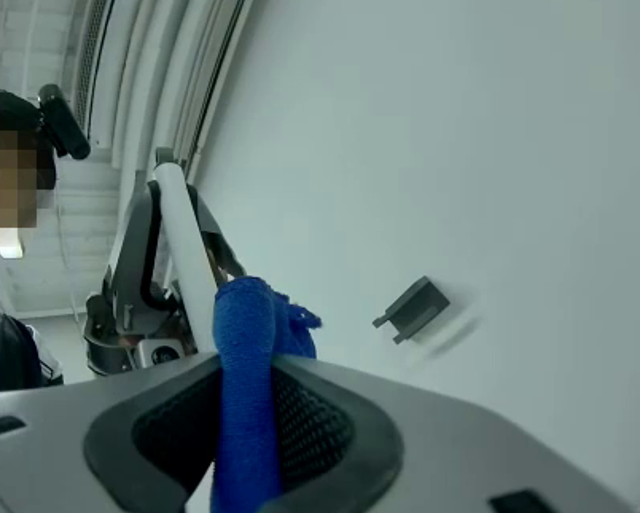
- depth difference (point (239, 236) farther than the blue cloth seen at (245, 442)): 1178mm.
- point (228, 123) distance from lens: 1234mm.
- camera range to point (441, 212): 636mm.
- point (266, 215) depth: 1095mm.
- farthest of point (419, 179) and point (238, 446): Point (419, 179).
